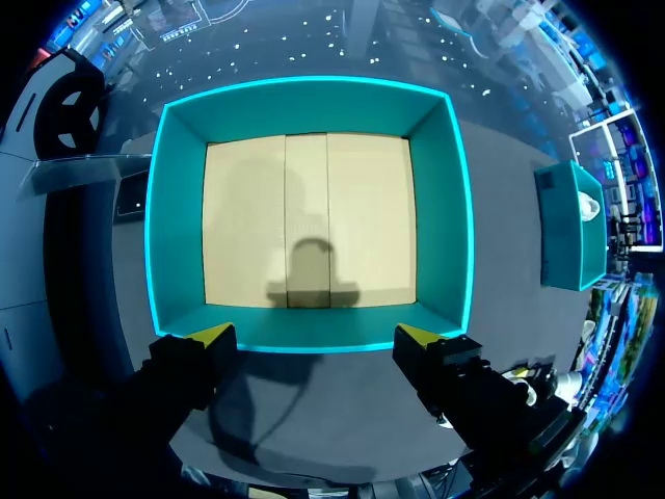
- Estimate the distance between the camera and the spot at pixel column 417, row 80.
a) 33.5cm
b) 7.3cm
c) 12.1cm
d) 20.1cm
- a)
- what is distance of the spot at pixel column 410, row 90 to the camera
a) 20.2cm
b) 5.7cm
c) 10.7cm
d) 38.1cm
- a)
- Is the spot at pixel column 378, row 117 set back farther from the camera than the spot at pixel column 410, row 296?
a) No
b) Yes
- a)
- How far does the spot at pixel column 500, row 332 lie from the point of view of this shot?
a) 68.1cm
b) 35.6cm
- b)
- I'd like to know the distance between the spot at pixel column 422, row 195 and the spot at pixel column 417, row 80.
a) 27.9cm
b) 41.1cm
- a)
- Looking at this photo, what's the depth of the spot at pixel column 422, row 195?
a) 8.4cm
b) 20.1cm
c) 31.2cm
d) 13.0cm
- c)
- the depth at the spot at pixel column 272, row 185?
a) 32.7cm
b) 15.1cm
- a)
